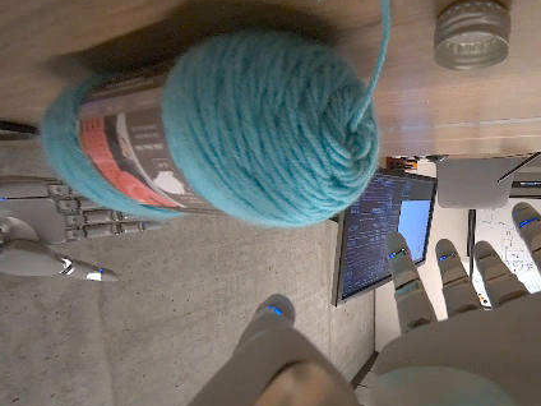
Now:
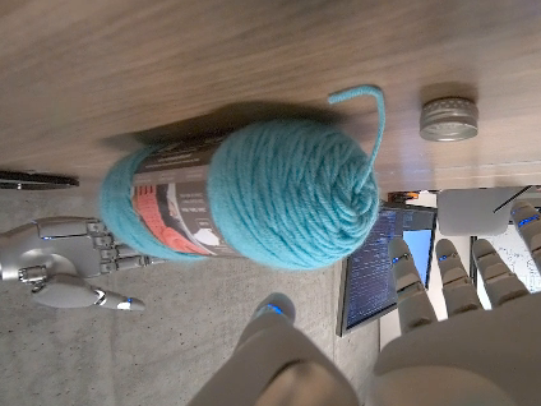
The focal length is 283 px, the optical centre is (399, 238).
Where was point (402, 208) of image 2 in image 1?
[400, 176]
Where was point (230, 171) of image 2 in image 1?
[187, 91]
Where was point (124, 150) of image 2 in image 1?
[70, 80]
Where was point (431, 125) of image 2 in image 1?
[451, 38]
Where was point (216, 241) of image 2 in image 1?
[180, 189]
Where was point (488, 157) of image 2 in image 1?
[500, 109]
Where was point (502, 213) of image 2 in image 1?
[503, 185]
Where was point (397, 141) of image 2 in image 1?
[399, 80]
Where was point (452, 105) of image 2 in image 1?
[479, 8]
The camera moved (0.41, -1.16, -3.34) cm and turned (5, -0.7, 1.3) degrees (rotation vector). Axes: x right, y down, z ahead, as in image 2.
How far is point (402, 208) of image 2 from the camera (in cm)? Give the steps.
Match in image 1: (400, 176)
Lens distortion: small
Corrected for the turn = (400, 176) rotated by (-5, 0.7, -1.3) degrees = (402, 201)
Shift in y = 201 − 208 = -7 px, too small to triangulate
Depth ≈ 103.6 cm
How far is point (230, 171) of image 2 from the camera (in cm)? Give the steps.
Match in image 1: (187, 91)
Lens distortion: small, but non-square pixels can throw off triangulation
Depth ≈ 17.3 cm
